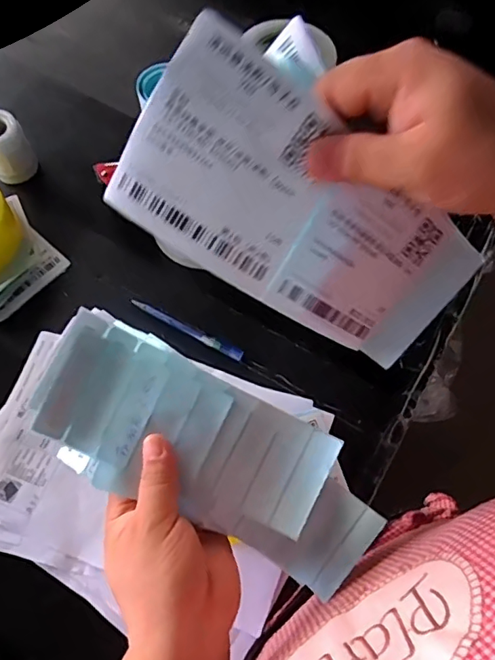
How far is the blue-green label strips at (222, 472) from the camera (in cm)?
33.8
